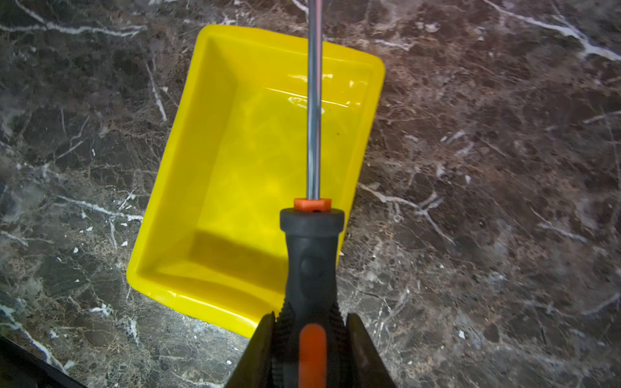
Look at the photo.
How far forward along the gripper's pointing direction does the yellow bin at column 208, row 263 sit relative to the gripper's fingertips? Approximately 13.7 cm
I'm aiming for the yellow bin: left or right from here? Left
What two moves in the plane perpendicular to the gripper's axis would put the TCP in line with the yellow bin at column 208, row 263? Left 11.6 cm, down 9.3 cm
